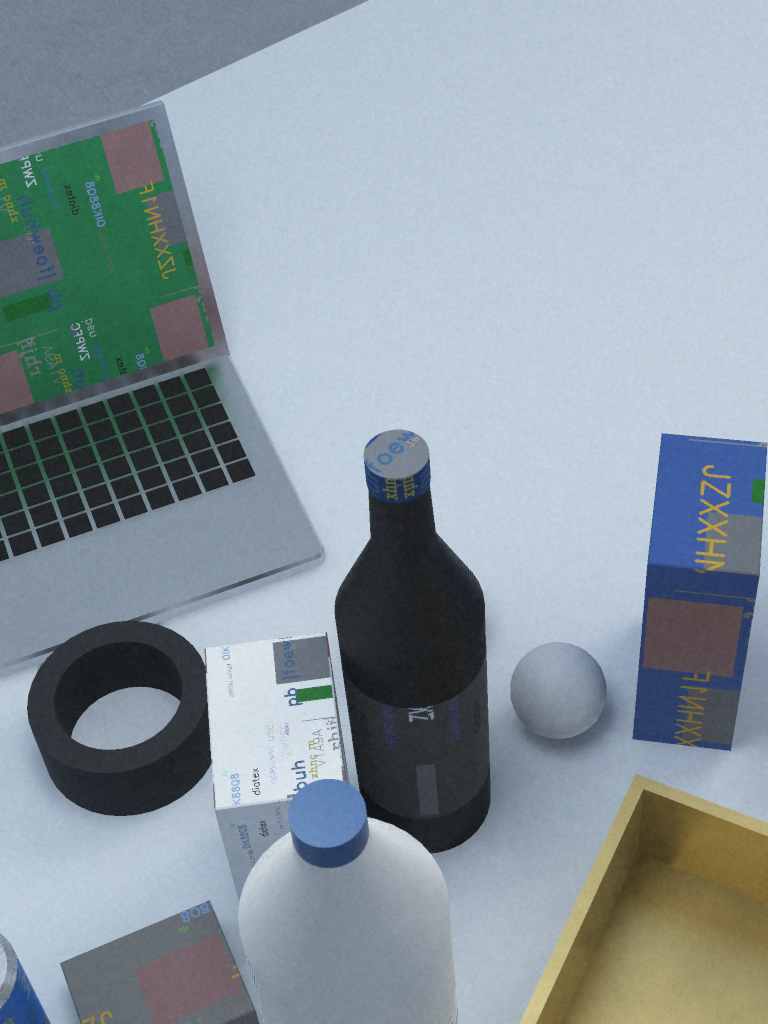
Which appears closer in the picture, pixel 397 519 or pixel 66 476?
pixel 397 519

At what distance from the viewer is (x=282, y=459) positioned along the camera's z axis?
3.949ft

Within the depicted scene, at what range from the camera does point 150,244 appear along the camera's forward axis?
47.35 inches

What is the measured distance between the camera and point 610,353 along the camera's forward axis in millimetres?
1249

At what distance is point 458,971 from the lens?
95.5 cm

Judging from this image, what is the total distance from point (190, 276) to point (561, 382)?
0.270 m

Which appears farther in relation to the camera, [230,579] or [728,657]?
[230,579]

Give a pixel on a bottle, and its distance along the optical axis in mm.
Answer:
[347, 919], 684 mm

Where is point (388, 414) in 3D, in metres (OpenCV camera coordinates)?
(0.003, -0.068, 1.225)

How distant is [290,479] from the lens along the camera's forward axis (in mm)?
1178

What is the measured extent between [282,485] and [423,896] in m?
0.502

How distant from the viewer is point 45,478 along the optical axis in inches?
46.85

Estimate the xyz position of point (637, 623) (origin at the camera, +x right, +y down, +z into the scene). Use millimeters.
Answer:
(159, 70, 1097)

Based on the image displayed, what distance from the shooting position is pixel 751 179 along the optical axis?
1360mm

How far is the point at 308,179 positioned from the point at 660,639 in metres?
0.587

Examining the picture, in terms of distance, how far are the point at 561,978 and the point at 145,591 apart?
386mm

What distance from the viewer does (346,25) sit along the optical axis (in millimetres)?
1524

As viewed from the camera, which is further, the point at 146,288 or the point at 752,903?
the point at 146,288
